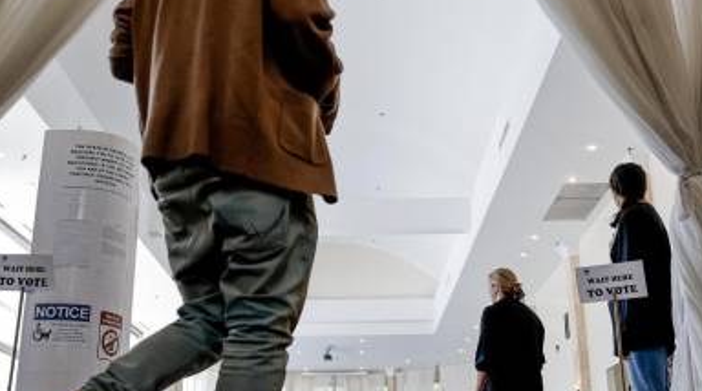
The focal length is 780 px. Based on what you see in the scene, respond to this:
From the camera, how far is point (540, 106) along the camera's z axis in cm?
669

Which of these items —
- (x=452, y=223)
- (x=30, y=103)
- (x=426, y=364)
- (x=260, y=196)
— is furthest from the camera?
(x=426, y=364)

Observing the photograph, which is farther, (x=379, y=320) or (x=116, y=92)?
(x=379, y=320)

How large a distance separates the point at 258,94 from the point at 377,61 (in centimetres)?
703

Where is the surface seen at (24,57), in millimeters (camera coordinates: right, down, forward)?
(-1109, -467, 2715)

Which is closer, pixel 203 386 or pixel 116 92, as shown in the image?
pixel 116 92

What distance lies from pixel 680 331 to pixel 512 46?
5.43 metres

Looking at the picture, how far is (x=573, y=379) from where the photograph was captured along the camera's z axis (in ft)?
38.1

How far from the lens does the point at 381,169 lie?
11.3 meters

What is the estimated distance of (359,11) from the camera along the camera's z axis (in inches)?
294

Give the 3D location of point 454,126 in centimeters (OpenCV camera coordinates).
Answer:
(127, -83, 959)

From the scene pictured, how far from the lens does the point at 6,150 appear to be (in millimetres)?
8579

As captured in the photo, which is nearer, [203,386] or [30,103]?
[30,103]

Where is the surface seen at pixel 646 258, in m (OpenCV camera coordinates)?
(1.16, 0.25, 3.03)

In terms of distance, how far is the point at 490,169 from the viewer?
914 centimetres

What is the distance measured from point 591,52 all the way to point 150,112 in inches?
69.7

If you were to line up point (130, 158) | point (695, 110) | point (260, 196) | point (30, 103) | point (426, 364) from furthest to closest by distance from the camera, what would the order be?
1. point (426, 364)
2. point (30, 103)
3. point (130, 158)
4. point (695, 110)
5. point (260, 196)

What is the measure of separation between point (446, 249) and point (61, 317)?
453 inches

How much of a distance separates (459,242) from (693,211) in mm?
9351

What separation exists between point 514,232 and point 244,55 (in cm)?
877

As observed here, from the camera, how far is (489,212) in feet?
30.3

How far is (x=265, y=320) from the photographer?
1.40 meters

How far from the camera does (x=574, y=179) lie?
8516 mm
